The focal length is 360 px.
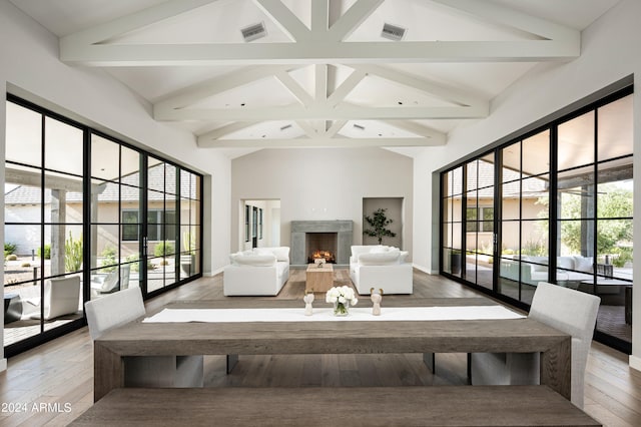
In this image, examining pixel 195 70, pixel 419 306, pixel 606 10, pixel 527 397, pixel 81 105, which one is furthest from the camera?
pixel 195 70

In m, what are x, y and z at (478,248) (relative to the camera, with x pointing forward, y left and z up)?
(6.37, -2.79, -0.61)

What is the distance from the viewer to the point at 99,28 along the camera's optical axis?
3377 mm

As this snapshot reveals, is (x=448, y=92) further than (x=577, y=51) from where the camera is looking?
Yes

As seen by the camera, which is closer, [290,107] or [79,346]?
[79,346]

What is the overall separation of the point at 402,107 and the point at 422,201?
4181 millimetres

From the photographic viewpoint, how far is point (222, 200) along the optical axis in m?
9.29

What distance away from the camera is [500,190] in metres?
5.64

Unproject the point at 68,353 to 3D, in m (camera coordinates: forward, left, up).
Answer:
(3.23, 2.26, -1.25)

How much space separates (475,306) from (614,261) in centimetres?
174

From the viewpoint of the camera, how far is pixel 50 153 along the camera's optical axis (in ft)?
11.7

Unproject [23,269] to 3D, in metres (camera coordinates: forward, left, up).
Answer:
(3.21, 2.65, -0.50)

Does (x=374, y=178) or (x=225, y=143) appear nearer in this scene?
(x=225, y=143)

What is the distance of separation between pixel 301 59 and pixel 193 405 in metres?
2.97

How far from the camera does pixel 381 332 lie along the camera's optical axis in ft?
6.34

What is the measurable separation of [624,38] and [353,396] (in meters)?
3.50

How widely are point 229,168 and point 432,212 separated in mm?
5502

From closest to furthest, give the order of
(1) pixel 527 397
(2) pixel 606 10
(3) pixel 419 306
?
(1) pixel 527 397 < (3) pixel 419 306 < (2) pixel 606 10

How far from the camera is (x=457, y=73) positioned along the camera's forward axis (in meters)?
4.91

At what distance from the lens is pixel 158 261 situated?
6145 millimetres

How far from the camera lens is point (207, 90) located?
5.20m

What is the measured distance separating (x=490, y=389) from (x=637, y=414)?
117 centimetres

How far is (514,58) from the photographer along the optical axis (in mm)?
3451
